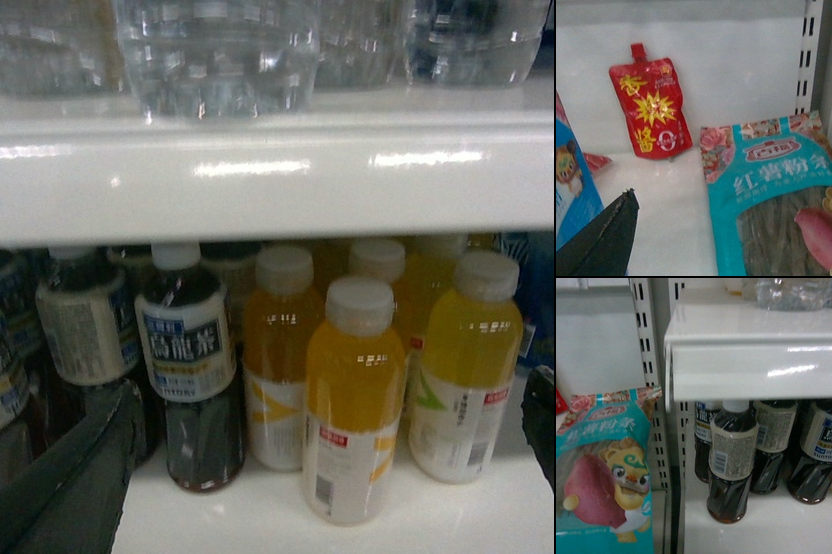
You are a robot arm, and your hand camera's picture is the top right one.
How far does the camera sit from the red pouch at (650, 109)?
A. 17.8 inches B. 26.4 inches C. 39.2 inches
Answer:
A
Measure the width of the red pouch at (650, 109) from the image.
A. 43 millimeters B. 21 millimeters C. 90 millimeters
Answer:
C
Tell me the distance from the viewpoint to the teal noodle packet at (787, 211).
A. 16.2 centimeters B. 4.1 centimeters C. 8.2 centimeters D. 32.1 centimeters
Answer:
D
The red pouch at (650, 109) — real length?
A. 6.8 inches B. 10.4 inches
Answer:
A
